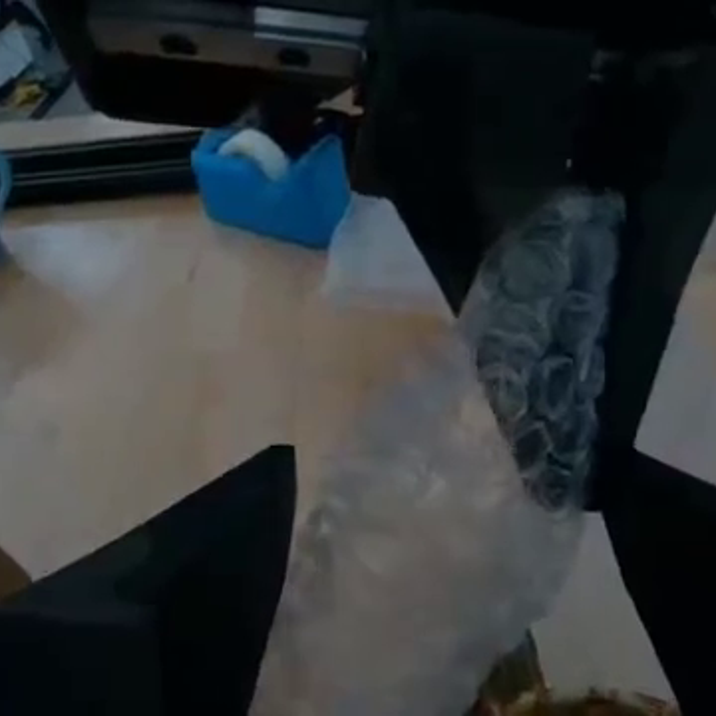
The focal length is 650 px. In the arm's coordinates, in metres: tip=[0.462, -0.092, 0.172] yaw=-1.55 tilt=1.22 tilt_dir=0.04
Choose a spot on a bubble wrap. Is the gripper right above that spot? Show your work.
Bubble wrap: pixel (442, 530)
Going straight down, the gripper lands at: (446, 476)
Error right in the picture ~ -0.001 m
Error up in the picture ~ -0.010 m
Picture right, in the arm's axes = (cos(yaw), sin(yaw)) = (cos(-1.55), sin(-1.55)) = (0.021, -1.000)
Picture up, in the arm's axes = (-sin(yaw), cos(yaw)) = (1.000, 0.021)
Move = error right * picture right + error up * picture up = -0.001 * (0.021, -1.000) + (-0.010) * (1.000, 0.021) = (-0.010, 0.001) m
Goal = tip + move = (0.462, -0.092) + (-0.010, 0.001) = (0.452, -0.091) m
Distance to move = sqrt((-0.010)**2 + 0.001**2) = 0.010 m
Lined up (within 0.02 m)? 0.010 < 0.02, so yes
